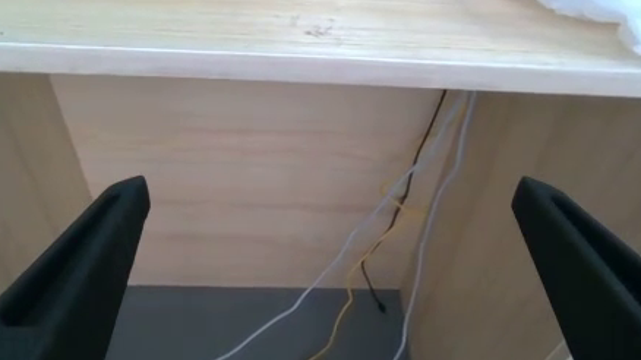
Quick one: depth of the surface at (435,49)?
A: 0.21 m
B: 0.32 m
B: 0.32 m
Distance of the surface at (589,142) from the lens?
A: 1.37 m
B: 0.88 m
C: 0.57 m
C: 0.57 m
For the surface at (429,208) and the surface at (30,208), which is farther from the camera?
A: the surface at (30,208)
B: the surface at (429,208)
B: the surface at (429,208)
Camera distance of the surface at (277,256)?
A: 1.19 m
B: 0.59 m
A: 1.19 m
Tell me the distance between the camera and the surface at (422,249).
A: 0.59 m
B: 1.12 m
B: 1.12 m
What distance is there between the surface at (277,256) and the surface at (422,249)?
A: 0.56 m
B: 0.88 m
C: 0.35 m
C: 0.35 m
So how far is the surface at (435,49) from the surface at (429,208)?
A: 0.79 m
B: 1.59 m
A: 0.79 m
From this vantage point, how far off is the surface at (264,136)?
A: 0.94 m
B: 0.52 m
A: 0.94 m
